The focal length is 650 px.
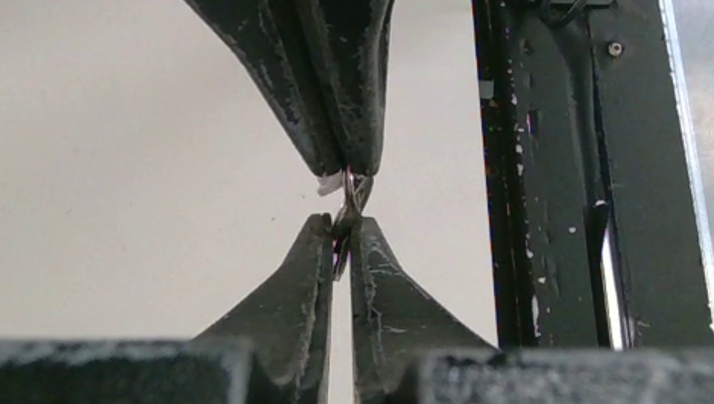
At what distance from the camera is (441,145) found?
16.40 inches

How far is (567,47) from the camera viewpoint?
436 millimetres

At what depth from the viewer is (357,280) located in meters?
0.107

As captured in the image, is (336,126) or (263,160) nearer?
(336,126)

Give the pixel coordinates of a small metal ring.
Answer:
[351,199]

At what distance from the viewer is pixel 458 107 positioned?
1.385ft

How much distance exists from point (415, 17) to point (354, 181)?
1.071 feet

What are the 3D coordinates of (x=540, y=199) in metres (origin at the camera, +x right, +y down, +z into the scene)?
(0.116, -0.002, 0.418)

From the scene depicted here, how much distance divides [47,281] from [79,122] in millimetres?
93

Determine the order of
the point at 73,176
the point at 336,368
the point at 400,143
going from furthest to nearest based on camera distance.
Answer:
the point at 400,143 → the point at 73,176 → the point at 336,368

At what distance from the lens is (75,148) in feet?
1.240

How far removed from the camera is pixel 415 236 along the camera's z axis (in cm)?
40.5

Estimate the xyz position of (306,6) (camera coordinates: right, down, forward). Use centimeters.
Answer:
(-0.6, -2.4, 7.8)

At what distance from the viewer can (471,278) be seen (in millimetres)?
407

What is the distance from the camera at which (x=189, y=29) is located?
0.399 meters

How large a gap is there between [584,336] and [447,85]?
17.9 centimetres

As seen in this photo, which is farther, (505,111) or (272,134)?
(505,111)
